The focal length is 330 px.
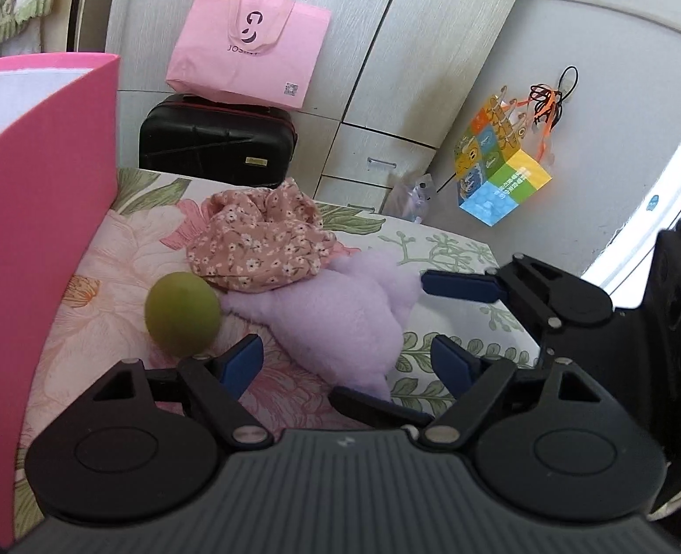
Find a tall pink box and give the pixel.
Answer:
(46, 211)

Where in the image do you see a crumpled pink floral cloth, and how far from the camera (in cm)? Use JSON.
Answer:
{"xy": [257, 246], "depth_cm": 16.6}

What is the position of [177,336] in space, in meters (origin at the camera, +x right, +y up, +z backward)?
(-0.077, -0.028, -0.140)

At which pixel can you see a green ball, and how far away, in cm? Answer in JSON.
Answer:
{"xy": [182, 312], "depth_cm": 13.6}

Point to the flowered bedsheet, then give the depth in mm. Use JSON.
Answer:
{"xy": [120, 255], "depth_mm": 175}

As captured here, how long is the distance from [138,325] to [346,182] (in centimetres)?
95.0

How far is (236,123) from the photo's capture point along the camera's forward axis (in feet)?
2.031

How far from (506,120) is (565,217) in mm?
242

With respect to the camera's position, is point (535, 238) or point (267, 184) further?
point (267, 184)

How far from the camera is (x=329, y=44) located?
67.5 cm

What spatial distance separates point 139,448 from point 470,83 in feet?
3.501

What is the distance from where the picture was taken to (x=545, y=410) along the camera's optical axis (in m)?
0.061

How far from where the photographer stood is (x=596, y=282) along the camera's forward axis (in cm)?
49.8

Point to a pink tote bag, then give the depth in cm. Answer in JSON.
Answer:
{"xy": [248, 49], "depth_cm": 55.0}

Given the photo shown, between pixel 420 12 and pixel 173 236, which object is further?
pixel 420 12

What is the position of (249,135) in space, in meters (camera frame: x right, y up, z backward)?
(-0.191, 0.293, -0.622)

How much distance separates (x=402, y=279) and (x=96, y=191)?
8.24 inches

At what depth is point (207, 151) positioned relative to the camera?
61.6 centimetres

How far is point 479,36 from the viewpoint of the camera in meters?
0.687

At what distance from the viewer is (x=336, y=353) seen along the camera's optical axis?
0.158 metres

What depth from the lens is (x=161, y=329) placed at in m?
0.138

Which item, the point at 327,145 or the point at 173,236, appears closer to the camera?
the point at 173,236

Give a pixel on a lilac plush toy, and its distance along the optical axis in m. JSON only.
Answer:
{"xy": [340, 317], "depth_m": 0.165}
